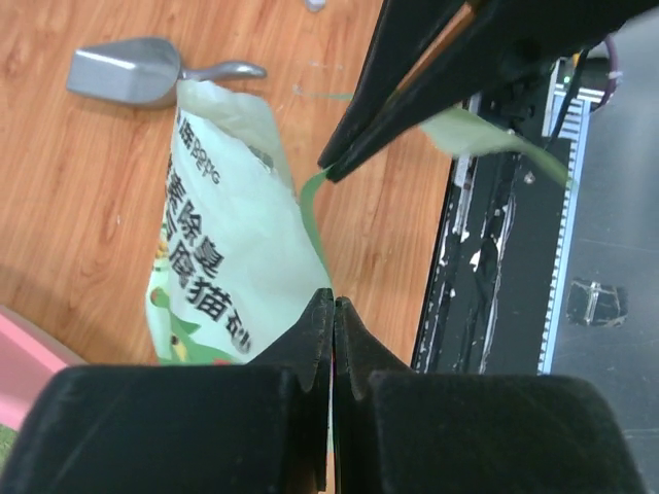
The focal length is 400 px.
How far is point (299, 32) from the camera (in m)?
0.478
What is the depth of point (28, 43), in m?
0.501
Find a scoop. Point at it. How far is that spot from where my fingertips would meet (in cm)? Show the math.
Where the fingertips would meet: at (333, 300), depth ≈ 14.9 cm
Scoop: at (136, 71), depth ≈ 45.8 cm
Ahead = object depth - fingertip depth = 45.8 - 14.9 = 30.9 cm
Right of the fingertips ≈ -22.9 cm
Down from the fingertips ≈ -22.5 cm
Straight-line distance = √(ahead² + right² + down²) = √(30.9² + (-22.9)² + (-22.5)²) = 44.6 cm
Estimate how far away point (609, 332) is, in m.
0.398
